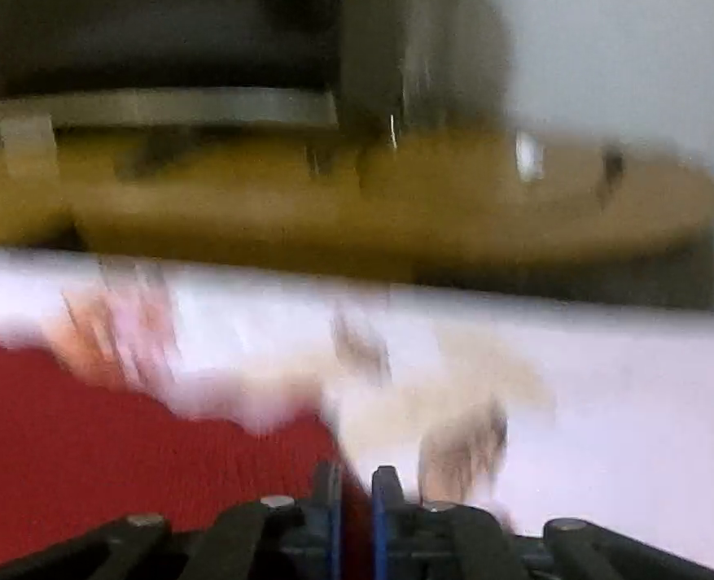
Of the spot at (111, 284) and the spot at (659, 194), the camera is closer to the spot at (111, 284).
The spot at (269, 233) sits 0.550 metres from the camera.
Measured from the camera, the spot at (83, 123) is 0.708 metres away.
By my estimate, the spot at (359, 333) is 0.240 metres from the camera.
